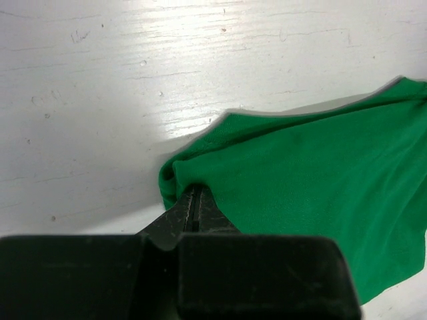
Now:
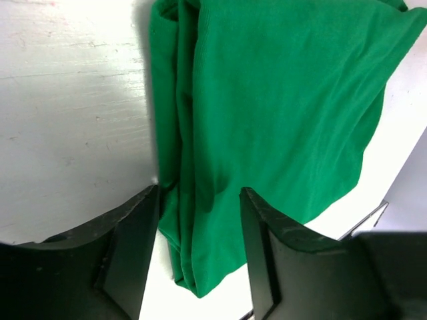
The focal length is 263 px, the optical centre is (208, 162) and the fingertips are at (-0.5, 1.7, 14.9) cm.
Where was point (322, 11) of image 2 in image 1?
[310, 140]
